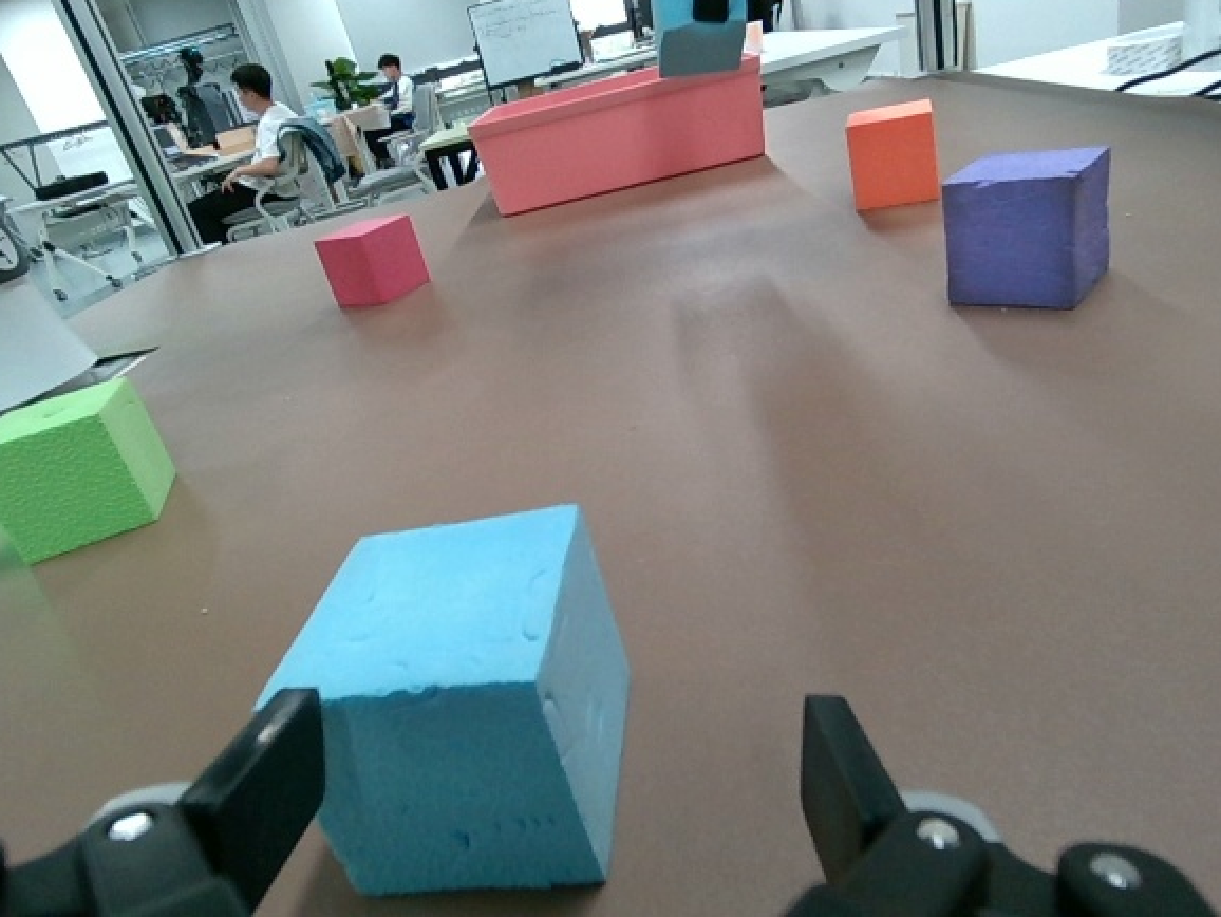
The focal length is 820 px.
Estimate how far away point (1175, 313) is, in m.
0.354
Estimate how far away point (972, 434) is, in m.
0.305
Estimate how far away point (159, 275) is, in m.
1.124
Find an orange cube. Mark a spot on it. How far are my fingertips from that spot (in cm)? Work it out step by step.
Where the fingertips would meet: at (570, 711), depth ≈ 16.4 cm
Orange cube: at (894, 151), depth ≈ 58.8 cm
Forward = object depth − fingertip depth = 58.8 − 16.4 = 42.4 cm
Right of the fingertips ≈ 20.6 cm
Down from the fingertips ≈ -24.9 cm
Straight-line distance = √(forward² + right² + down²) = √(42.4² + 20.6² + (-24.9)²) = 53.3 cm
